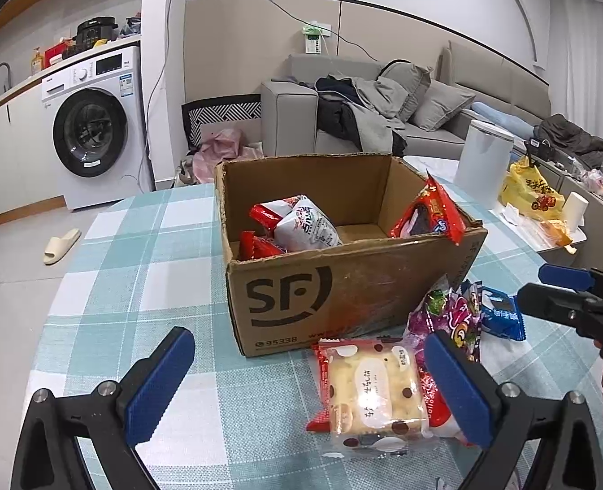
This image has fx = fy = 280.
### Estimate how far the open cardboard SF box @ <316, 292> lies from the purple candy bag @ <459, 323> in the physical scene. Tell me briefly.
Around 15.1 centimeters, point to point.

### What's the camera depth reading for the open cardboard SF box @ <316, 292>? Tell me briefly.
Estimated at 21.8 centimeters.

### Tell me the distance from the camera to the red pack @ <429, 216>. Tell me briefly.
23.3 centimeters.

